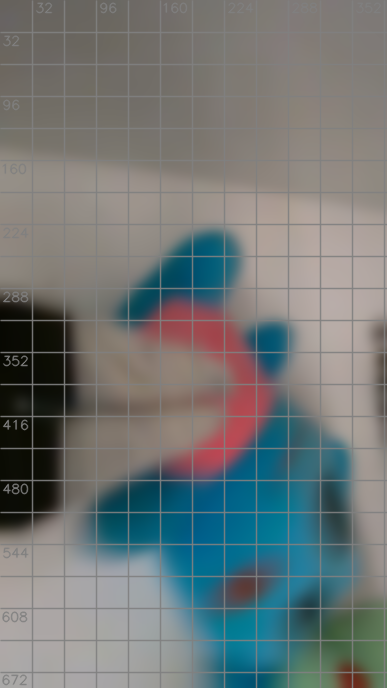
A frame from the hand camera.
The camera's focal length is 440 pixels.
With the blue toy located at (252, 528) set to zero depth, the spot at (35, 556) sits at 2.8 cm.
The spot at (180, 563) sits 16.5 cm from the camera.
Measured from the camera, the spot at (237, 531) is 16.1 cm away.
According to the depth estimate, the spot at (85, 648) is 19.5 cm from the camera.
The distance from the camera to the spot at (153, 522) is 16.0 cm.
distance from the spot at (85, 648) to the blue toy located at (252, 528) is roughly 10.7 cm
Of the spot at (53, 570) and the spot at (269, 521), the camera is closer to the spot at (269, 521).
